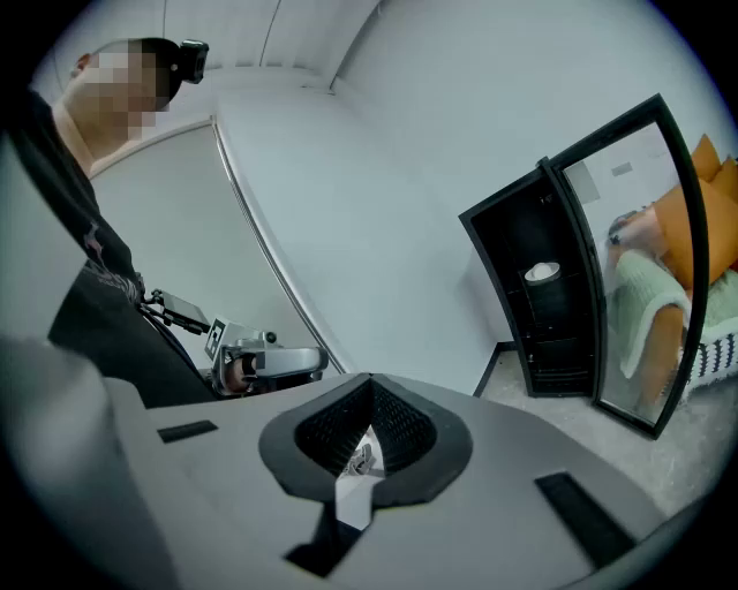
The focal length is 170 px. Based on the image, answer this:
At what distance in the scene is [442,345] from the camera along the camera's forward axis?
898mm

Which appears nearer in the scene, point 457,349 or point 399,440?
point 399,440

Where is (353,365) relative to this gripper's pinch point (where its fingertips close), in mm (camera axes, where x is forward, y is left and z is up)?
(581, 58, -281)

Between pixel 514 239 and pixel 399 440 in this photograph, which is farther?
pixel 514 239

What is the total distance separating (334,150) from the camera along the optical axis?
0.931 meters

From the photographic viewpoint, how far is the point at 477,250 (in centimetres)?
61.7

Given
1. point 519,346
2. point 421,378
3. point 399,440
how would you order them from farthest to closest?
point 421,378 → point 519,346 → point 399,440

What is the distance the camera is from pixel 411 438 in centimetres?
6.3

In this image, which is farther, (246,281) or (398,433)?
(246,281)

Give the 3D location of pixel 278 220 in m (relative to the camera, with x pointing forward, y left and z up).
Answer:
(0.697, 0.403, 0.293)

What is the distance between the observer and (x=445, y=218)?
1.114 m

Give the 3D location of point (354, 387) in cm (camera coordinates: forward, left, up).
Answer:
(8.5, 0.8, -5.4)

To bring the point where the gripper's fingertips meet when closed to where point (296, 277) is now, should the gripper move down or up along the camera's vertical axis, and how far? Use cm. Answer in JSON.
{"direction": "up", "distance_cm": 9.1}

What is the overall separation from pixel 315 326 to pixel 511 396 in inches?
43.90

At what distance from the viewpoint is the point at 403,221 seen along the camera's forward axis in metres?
0.991

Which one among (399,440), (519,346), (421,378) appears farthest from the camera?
(421,378)

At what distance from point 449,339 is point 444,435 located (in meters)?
1.018

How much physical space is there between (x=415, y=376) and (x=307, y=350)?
0.787 m

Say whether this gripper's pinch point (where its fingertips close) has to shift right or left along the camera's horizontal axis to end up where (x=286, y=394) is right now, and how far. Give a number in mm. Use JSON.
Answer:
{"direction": "left", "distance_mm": 34}

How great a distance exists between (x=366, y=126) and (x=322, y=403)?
1.750 m

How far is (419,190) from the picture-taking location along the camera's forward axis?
3.671 ft

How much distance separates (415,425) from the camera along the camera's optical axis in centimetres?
6.1

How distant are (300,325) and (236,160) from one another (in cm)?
92.2

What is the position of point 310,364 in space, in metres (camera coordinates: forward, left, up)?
(0.167, 0.060, -0.082)

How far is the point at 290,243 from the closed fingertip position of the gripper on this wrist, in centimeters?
72.0

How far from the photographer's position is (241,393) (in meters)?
0.172

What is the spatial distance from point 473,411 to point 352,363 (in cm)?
69.9
